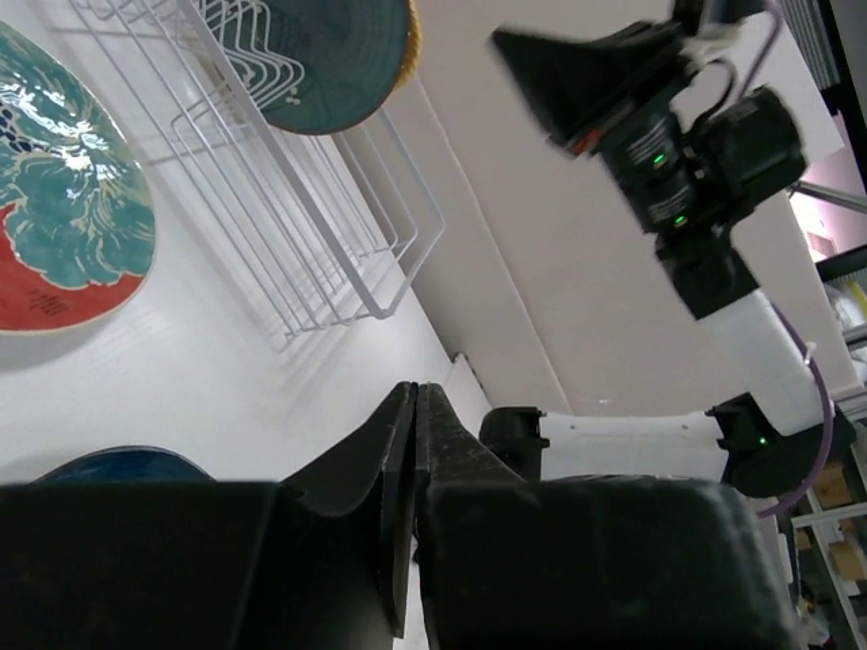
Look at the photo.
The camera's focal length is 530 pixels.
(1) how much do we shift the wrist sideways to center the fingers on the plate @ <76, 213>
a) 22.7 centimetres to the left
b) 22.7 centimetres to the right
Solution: a
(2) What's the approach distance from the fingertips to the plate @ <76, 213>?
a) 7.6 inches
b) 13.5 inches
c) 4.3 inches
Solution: a
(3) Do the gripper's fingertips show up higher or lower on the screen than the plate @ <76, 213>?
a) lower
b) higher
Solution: a
